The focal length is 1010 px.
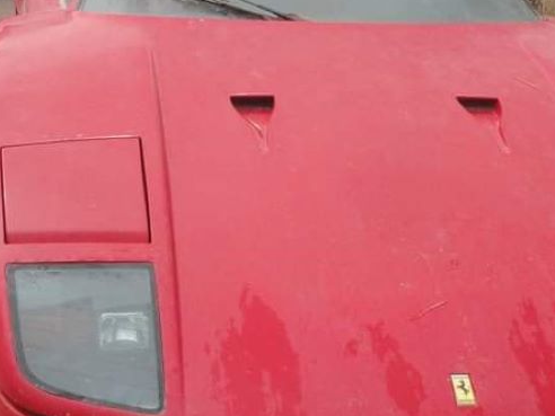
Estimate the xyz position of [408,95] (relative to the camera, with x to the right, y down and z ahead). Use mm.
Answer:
(302, -263, 2362)

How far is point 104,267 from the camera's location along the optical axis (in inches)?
72.6

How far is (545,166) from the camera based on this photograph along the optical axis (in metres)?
2.20

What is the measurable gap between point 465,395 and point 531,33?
4.50 ft

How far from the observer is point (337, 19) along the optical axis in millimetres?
2740

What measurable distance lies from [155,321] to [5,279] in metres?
0.30

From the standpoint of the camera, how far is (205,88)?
89.5 inches

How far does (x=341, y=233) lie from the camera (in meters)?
1.96

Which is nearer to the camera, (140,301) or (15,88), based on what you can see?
(140,301)

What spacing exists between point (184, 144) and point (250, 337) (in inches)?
19.8

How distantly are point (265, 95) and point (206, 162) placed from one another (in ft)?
0.98

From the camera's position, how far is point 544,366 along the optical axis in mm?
1811

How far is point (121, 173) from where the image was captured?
2.00 m

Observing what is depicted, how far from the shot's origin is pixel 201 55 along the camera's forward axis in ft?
7.92

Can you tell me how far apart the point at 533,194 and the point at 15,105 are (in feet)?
3.71

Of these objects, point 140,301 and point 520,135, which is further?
point 520,135

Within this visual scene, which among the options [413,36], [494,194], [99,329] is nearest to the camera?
[99,329]

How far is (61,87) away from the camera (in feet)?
7.44

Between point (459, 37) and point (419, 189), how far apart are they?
0.76 metres

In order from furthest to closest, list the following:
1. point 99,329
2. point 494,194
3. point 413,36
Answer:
point 413,36, point 494,194, point 99,329

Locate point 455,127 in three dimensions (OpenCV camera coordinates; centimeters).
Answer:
(39, -18, 228)

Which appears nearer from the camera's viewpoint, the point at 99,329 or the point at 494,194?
the point at 99,329

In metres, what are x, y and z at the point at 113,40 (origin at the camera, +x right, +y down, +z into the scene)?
(-0.41, -0.42, 2.49)
